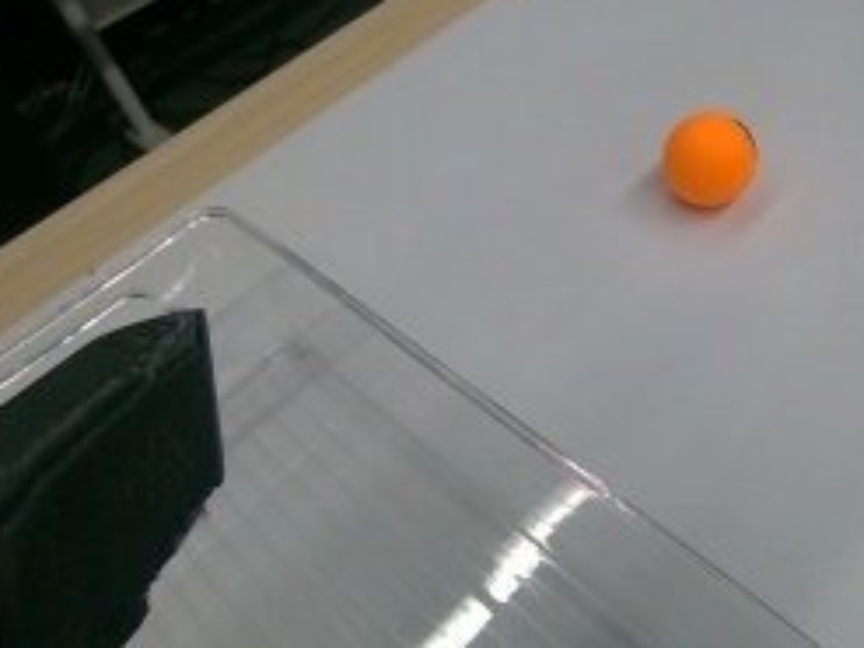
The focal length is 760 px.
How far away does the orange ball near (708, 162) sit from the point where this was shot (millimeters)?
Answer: 317 mm.
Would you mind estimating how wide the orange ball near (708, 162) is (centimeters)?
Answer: 3.9 cm.
